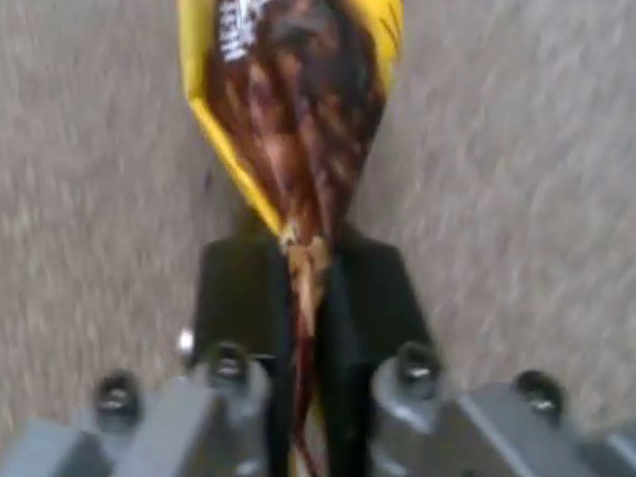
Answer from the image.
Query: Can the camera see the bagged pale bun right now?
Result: no
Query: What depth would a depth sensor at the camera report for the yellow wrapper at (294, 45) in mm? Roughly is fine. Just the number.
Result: 129
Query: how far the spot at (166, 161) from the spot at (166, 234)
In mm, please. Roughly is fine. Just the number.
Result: 18
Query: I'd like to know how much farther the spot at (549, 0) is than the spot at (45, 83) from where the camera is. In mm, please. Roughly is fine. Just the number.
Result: 28
